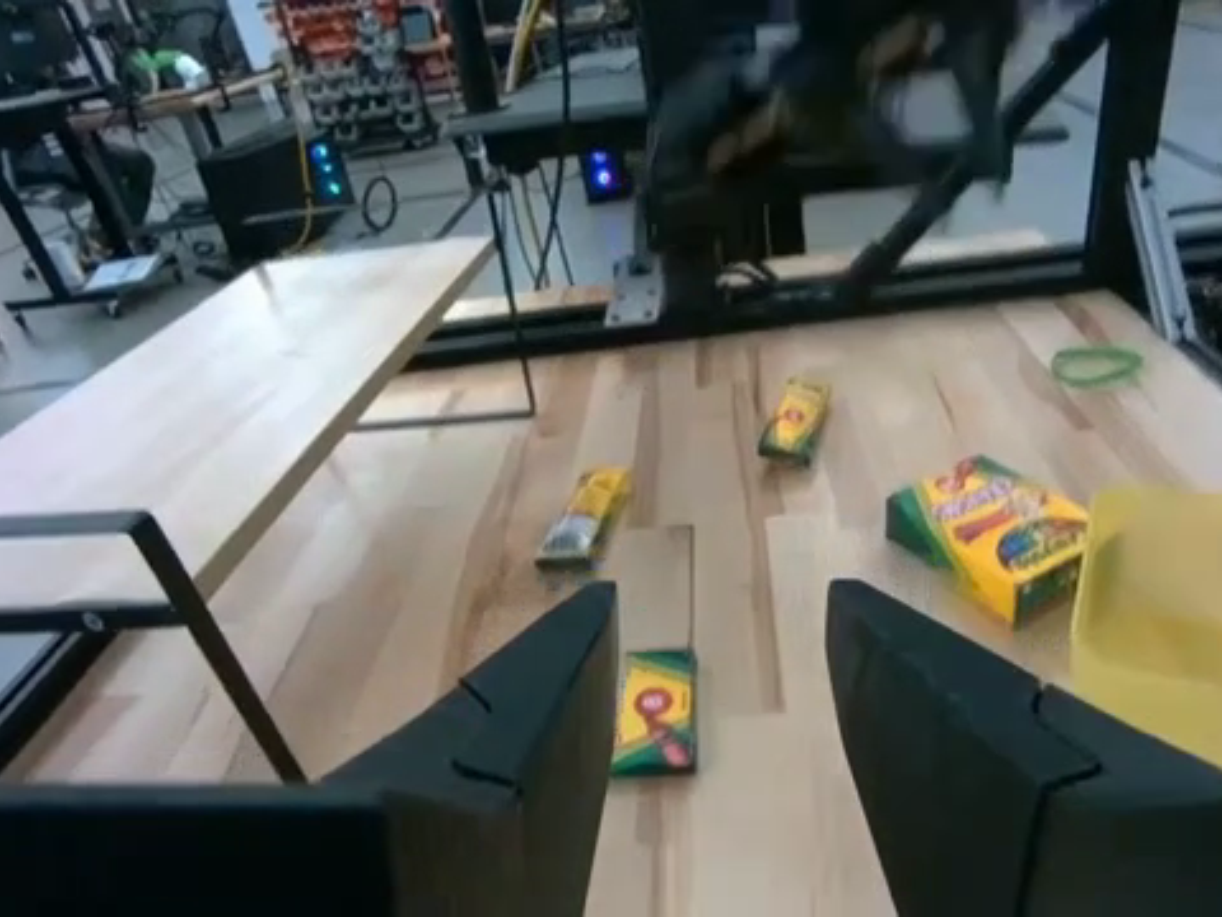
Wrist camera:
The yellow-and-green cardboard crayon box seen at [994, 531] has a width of 9.8cm.
